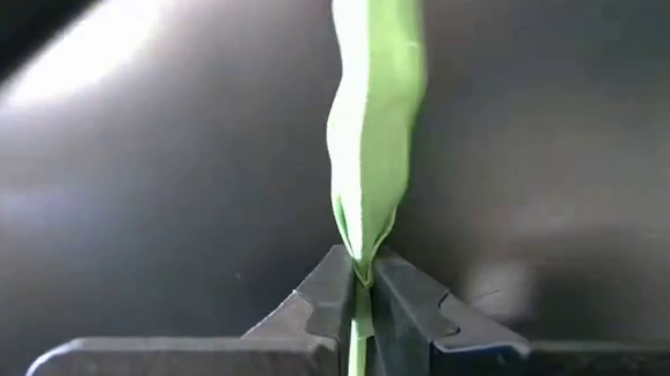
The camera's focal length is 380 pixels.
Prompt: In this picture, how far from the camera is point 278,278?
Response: Its depth is about 119 millimeters.

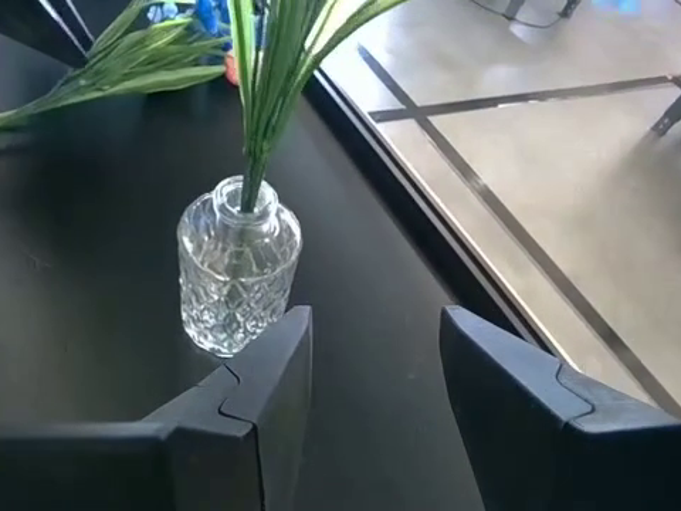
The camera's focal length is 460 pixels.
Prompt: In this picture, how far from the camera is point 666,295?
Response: Its depth is about 1654 millimeters.

